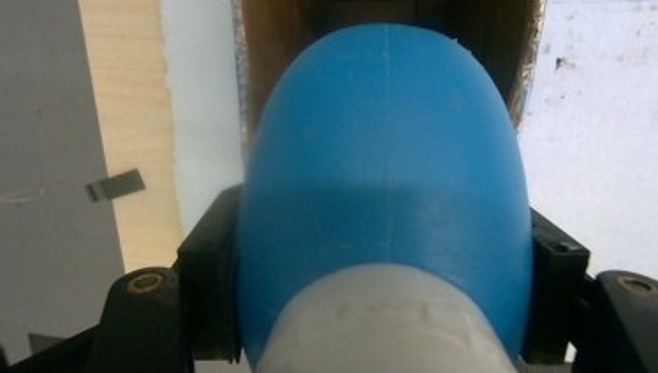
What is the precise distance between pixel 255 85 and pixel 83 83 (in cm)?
106.9

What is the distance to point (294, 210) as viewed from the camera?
2.80 inches

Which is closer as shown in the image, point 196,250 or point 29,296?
point 196,250

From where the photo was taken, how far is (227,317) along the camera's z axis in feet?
0.246

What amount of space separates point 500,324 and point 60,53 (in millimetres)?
1225

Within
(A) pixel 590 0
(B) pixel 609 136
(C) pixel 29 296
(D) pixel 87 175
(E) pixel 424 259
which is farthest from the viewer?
(C) pixel 29 296

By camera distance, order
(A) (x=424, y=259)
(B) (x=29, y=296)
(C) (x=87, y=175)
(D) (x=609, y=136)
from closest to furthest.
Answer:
(A) (x=424, y=259), (D) (x=609, y=136), (C) (x=87, y=175), (B) (x=29, y=296)

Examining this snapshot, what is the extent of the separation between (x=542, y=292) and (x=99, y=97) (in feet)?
1.260

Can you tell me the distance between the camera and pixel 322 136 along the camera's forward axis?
73 mm

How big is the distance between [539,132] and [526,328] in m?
0.254

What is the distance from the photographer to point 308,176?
0.071 m

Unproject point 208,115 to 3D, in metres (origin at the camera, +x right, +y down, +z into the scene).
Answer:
(-0.102, -0.061, 0.322)

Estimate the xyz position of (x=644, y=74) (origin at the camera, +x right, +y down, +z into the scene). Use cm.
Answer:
(22.5, -8.0, 27.2)

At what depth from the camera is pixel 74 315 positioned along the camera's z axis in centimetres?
122.1

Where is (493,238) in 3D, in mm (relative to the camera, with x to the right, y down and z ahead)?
(30, 10, 71)

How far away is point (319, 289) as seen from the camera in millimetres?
63

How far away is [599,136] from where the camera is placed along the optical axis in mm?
287

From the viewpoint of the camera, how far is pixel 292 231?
0.232ft

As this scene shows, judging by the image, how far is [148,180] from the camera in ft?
1.188

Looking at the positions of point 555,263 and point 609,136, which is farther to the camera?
point 609,136

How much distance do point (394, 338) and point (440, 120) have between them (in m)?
0.042

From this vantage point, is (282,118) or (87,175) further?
(87,175)

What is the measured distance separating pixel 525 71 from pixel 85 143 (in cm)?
117.6
